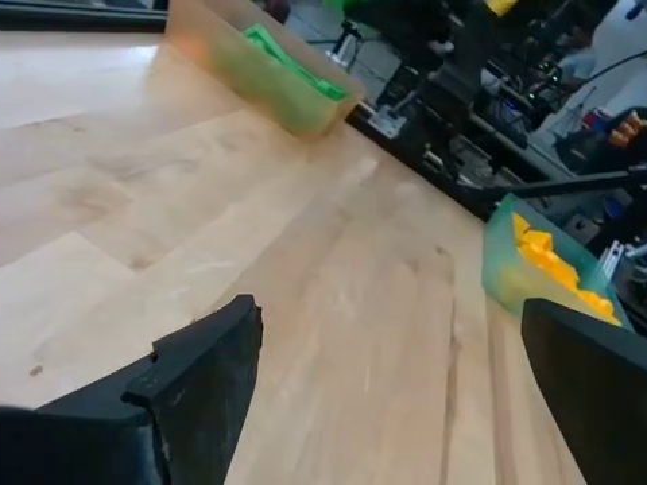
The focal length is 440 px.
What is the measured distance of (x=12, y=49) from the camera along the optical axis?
39.0 cm

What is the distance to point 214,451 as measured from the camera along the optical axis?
0.268 ft

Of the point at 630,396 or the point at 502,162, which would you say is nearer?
the point at 630,396

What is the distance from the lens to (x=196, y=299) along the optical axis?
0.293m

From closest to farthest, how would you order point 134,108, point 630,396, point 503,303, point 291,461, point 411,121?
1. point 630,396
2. point 291,461
3. point 134,108
4. point 503,303
5. point 411,121

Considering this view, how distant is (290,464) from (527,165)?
3.661 ft

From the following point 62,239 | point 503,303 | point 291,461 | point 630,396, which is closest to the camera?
point 630,396

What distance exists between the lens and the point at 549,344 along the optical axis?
0.090m

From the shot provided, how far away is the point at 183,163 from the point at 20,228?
0.518 ft

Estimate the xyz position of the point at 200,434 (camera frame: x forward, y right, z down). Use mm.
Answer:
(75, -21, 33)

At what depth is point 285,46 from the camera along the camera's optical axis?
0.717m

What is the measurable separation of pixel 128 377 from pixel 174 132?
400 millimetres

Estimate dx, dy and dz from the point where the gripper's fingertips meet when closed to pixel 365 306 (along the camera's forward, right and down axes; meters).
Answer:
(0.278, 0.021, 0.037)

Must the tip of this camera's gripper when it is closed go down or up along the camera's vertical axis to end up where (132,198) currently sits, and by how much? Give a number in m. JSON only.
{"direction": "up", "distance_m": 0.053}

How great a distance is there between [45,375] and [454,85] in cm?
64.7

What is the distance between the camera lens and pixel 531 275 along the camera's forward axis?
51.6 cm

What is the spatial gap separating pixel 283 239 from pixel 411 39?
8.51 inches

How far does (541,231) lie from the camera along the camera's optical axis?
2.335 feet

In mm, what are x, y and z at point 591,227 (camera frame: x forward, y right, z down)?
(734, 470, -28)

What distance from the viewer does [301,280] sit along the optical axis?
1.195 ft

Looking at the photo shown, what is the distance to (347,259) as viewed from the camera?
16.83 inches

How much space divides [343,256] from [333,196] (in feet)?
0.362

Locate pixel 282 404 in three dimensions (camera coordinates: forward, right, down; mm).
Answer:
(267, -25, 99)

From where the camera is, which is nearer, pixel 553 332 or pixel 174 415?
pixel 174 415

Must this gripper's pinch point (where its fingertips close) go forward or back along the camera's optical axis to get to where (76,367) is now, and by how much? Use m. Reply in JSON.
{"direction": "forward", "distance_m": 0.114}

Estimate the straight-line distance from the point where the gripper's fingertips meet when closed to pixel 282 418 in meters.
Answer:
0.178
